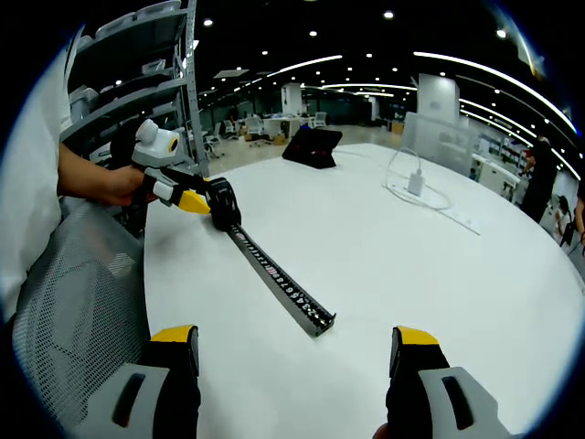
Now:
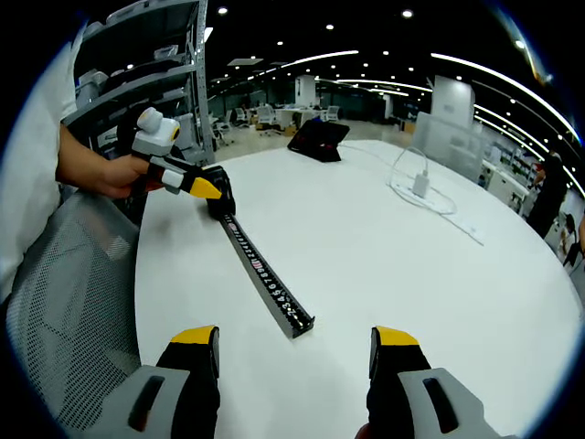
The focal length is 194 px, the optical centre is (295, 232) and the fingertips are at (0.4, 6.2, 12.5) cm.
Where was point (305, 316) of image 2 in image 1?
[326, 314]
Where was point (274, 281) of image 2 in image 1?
[291, 284]
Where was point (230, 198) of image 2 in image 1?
[235, 208]
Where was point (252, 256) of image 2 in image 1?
[265, 263]
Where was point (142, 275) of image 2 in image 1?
[152, 288]
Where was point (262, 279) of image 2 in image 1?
[279, 284]
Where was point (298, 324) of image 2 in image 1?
[320, 322]
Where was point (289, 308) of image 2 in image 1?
[309, 309]
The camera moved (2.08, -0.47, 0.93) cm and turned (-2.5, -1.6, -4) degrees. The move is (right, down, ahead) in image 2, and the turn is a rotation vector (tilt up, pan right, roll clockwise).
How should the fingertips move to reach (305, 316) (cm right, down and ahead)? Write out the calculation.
Same point in image 1: (326, 314)
Lens distortion: small
With the camera's turn undone = (326, 314) rotated by (2.5, 1.6, 4) degrees = (326, 307)
Parallax in x = 326 − 305 = 21 px
Pixels from centre = 326 − 295 = 31 px
Depth = (focal length × move right − pixels from centre × move ahead) ÷ parallax = (194 × 2.08 − 31 × 0.93) ÷ 21 = (403.52 − 28.83) ÷ 21 = 374.69 ÷ 21 = 17.8 cm
Right of the camera ≈ 1.1 cm
Down from the camera ≈ 8.3 cm
From the fingertips = (right, down, depth) − fingertips = (1.1, 8.3, 17.8) − (0.4, 6.2, 12.5) = (0.7, 2.1, 5.3) cm
Between the fingers? no
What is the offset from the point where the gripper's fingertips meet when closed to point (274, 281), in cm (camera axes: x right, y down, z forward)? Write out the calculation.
Same point in image 1: (291, 284)
Lens distortion: small
With the camera's turn undone = (291, 284) rotated by (2.5, 1.6, 4) degrees = (293, 275)
Parallax in x = 293 − 274 = 19 px
Pixels from centre = 293 − 295 = -2 px
Depth = (focal length × move right − pixels from centre × move ahead) ÷ parallax = (194 × 2.08 − (-2) × 0.93) ÷ 19 = (403.52 − (-1.86)) ÷ 19 = 405.38 ÷ 19 = 21.3 cm
Right of the camera = (x − centre x) × depth ÷ focal length = (274 − 295) × 21.3 ÷ 194 = -2.3 cm
Down from the camera = (y − centre y) × depth ÷ focal length = (281 − 232) × 21.3 ÷ 194 = 5.4 cm
From the fingertips = (right, down, depth) − fingertips = (-2.3, 5.4, 21.3) − (0.4, 6.2, 12.5) = (-2.7, -0.8, 8.8) cm
Between the fingers? no
